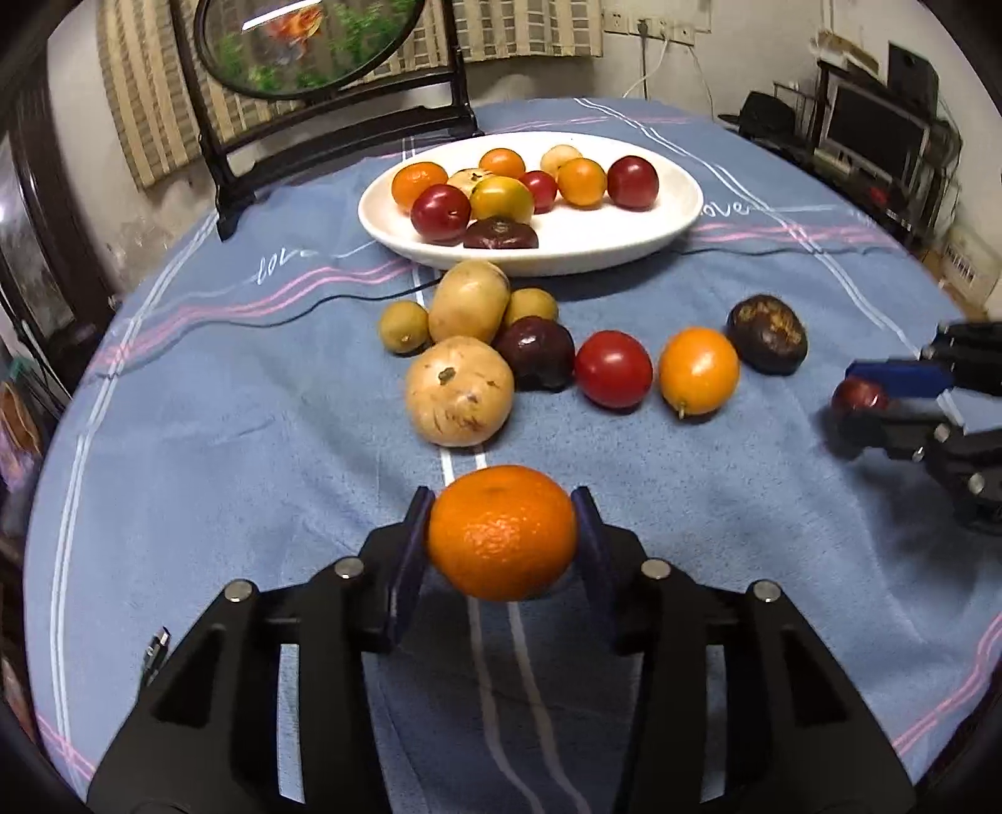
Question: Sweeping your eyes across from the right edge, would the blue cloth at (250, 437) be seen after or before the midpoint?
A) before
B) after
Answer: B

Question: If the hand sits mid-frame, which side of it, left or right, has less room to spare because of the blue cloth at (250, 437)?
A) right
B) left
Answer: B

